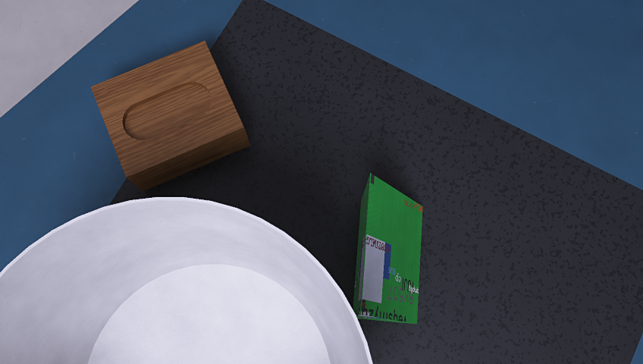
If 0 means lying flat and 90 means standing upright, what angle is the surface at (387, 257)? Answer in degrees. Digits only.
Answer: 60
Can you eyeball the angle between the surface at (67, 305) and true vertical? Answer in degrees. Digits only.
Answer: 7
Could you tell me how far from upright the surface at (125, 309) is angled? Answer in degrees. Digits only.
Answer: 90
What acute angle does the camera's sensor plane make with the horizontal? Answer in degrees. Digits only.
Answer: 14
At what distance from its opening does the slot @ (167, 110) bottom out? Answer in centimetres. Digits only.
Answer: 0.7
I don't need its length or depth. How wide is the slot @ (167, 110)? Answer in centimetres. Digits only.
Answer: 3.4
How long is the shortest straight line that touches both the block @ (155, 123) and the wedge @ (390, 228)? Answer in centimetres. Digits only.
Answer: 11.0
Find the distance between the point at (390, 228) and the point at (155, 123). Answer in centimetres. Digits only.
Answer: 21.2
